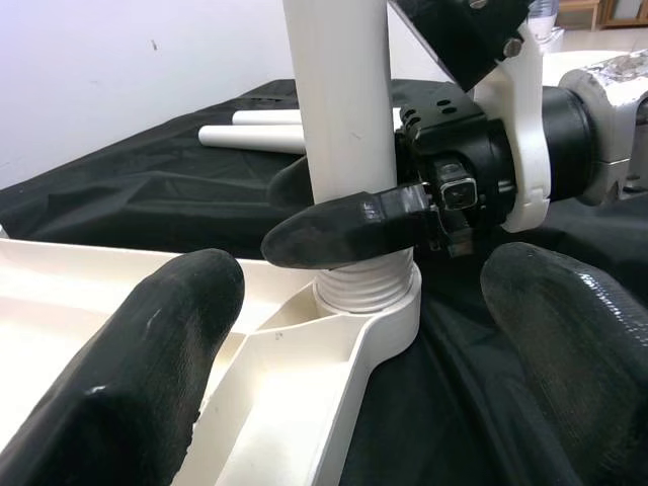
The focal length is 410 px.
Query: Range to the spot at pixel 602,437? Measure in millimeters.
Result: 61 millimeters
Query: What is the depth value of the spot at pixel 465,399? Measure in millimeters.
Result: 184 millimeters
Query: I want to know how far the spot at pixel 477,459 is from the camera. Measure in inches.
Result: 6.4 inches
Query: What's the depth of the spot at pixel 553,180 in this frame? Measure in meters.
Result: 0.167 meters
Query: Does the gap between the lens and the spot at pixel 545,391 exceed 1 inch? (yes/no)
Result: yes
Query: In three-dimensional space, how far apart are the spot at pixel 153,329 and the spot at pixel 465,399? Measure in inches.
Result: 6.3 inches
